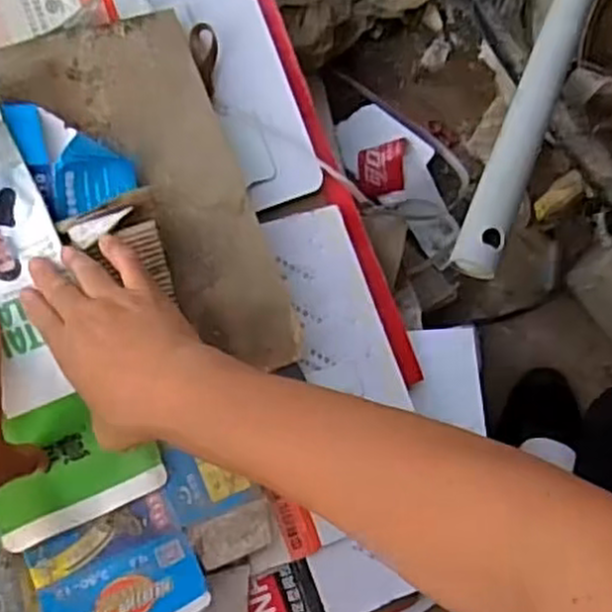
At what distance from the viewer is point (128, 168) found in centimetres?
58.7

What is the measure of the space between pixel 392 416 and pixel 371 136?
19.36 inches

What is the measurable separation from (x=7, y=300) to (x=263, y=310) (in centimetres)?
18.1

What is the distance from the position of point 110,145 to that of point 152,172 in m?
0.037

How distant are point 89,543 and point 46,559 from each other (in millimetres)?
30

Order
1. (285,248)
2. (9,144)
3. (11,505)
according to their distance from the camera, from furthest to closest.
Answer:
(285,248) > (9,144) > (11,505)

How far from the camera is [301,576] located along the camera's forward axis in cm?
53.7

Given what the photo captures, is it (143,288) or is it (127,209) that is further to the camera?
(127,209)

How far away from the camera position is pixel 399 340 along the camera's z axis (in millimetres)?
638

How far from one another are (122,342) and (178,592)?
0.560ft

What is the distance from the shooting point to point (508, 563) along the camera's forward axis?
0.293 m

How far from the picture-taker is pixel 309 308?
24.50 inches

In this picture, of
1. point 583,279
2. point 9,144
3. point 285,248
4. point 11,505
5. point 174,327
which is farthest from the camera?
point 583,279

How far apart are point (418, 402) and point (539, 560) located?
14.68 inches

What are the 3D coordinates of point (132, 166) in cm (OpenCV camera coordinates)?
(-13.0, -10.0, 58.9)

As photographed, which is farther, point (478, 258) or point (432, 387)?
point (432, 387)

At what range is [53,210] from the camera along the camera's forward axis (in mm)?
564

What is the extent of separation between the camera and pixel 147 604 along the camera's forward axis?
47.9 centimetres

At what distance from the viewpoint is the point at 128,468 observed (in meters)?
0.529

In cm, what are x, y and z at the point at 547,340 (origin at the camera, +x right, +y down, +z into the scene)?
(26.7, 4.1, 83.7)

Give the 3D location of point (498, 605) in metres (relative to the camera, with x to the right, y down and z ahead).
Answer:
(0.080, 0.125, 0.299)

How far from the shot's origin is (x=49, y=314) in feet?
1.665

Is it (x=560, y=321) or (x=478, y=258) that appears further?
(x=560, y=321)
